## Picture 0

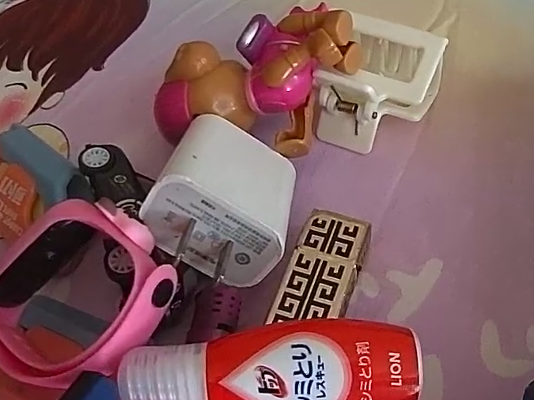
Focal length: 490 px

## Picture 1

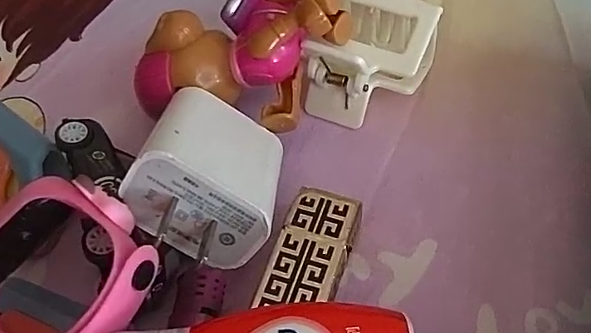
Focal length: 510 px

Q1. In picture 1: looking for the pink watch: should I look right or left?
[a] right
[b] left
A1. [b]

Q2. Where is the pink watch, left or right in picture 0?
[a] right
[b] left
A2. [b]

